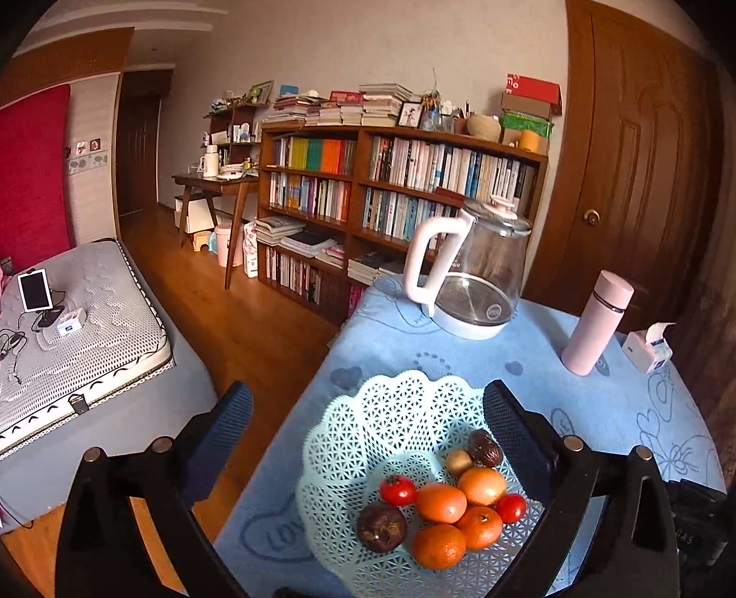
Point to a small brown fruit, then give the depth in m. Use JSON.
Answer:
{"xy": [458, 461], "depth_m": 0.216}

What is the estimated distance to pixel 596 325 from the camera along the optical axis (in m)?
0.33

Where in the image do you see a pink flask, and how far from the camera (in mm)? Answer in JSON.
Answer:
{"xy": [598, 324], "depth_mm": 322}

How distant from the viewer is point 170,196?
3628mm

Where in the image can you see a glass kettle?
[472,277]

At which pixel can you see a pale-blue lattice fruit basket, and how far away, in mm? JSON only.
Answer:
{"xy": [349, 442], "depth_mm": 216}

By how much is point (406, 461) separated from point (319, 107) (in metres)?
1.58

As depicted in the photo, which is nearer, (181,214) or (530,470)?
(530,470)

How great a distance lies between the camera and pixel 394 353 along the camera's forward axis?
35.4 cm

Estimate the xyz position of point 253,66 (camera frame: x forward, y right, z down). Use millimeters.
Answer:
(1756, -995, -2034)

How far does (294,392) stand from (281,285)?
94.7cm

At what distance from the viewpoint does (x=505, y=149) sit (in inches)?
33.54

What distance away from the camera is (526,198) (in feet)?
3.08

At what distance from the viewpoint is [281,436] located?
0.24m

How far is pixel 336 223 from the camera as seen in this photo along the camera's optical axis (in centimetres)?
148.5

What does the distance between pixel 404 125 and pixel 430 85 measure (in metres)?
0.34

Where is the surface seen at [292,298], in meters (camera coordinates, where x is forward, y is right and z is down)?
(1.915, -0.516, -0.007)

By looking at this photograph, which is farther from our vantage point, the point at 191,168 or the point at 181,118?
the point at 181,118

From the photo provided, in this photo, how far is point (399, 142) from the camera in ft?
3.83

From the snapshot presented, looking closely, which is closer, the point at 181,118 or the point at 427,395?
the point at 427,395

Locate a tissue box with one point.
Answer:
[648, 350]

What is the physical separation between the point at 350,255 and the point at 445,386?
1.28 m
